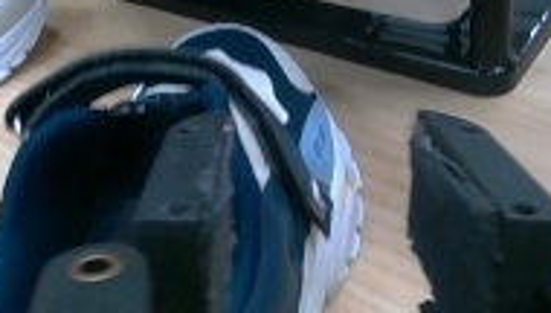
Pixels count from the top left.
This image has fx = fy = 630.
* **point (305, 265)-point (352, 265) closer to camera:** Point (305, 265)
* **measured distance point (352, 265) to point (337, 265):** 18mm
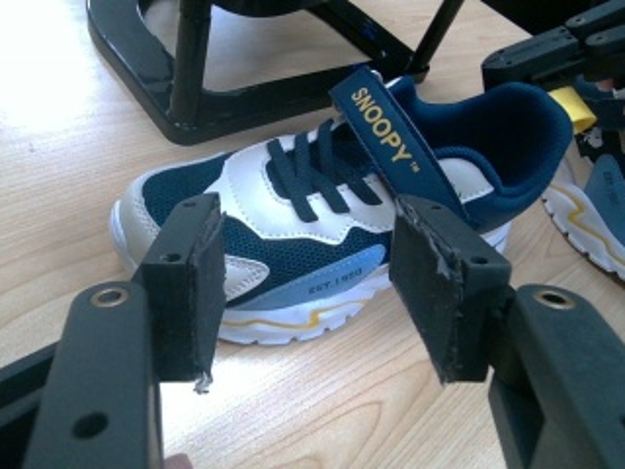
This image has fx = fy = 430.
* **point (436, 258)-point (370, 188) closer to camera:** Point (436, 258)
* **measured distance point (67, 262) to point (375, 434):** 160mm
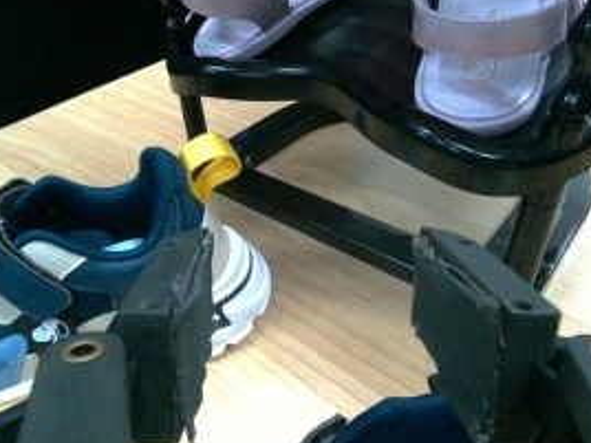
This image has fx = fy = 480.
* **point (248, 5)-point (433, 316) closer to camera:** Point (433, 316)
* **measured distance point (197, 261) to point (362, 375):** 176mm
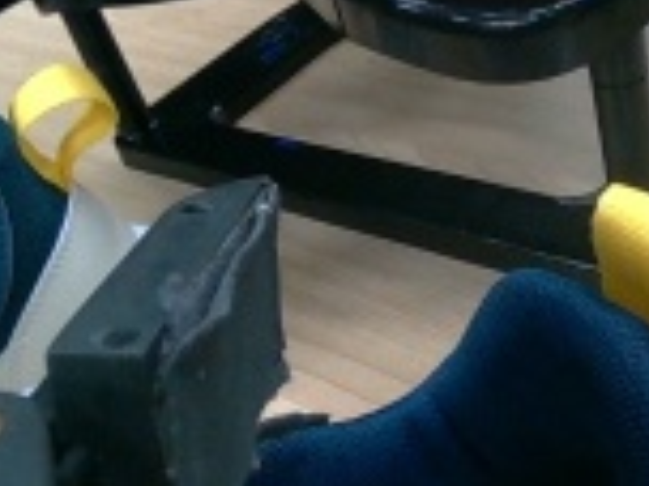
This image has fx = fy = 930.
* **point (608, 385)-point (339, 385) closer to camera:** Point (608, 385)
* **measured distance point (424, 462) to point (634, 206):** 63mm
